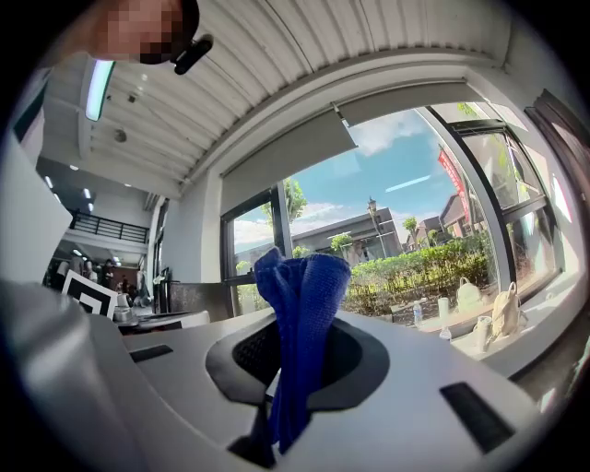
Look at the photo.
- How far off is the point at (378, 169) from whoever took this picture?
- That's 96.0 centimetres.
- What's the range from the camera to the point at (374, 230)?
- The point at (374, 230) sits about 93.6 centimetres away.
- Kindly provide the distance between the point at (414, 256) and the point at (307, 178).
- 108.8 centimetres
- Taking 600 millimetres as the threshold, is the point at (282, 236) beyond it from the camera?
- Yep.
